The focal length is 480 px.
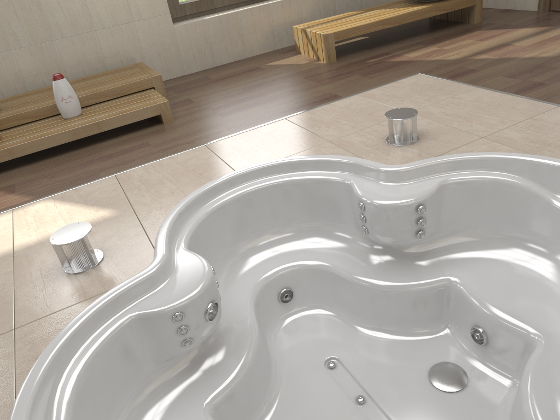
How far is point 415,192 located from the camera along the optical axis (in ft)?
6.43

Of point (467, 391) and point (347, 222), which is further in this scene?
point (347, 222)

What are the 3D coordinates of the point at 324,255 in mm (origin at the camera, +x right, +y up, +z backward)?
(207, -214, -2278)

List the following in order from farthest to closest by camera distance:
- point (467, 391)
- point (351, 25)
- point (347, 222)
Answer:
1. point (351, 25)
2. point (347, 222)
3. point (467, 391)

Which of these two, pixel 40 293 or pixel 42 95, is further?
pixel 42 95

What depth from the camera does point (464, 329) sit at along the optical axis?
1.98 meters

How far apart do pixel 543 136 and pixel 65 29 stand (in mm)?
3314

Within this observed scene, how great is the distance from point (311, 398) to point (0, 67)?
3.25 meters

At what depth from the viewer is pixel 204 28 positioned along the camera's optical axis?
410cm

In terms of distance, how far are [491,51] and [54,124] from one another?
2.90m

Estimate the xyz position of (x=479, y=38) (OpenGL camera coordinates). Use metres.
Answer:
(1.51, 1.30, -3.65)

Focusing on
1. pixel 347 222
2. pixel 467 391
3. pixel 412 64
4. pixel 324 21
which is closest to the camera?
pixel 467 391

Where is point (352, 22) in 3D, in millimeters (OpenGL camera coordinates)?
(572, 1479, -3830)

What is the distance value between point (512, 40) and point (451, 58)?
0.54 m

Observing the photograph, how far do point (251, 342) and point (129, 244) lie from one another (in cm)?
60

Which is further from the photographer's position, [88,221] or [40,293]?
[88,221]

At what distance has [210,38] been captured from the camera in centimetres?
415

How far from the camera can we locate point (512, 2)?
4276 millimetres

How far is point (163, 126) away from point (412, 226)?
5.83 ft

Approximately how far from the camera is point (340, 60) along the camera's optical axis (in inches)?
147

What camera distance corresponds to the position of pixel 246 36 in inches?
169

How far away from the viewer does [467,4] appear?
396 cm

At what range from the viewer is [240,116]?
299 centimetres
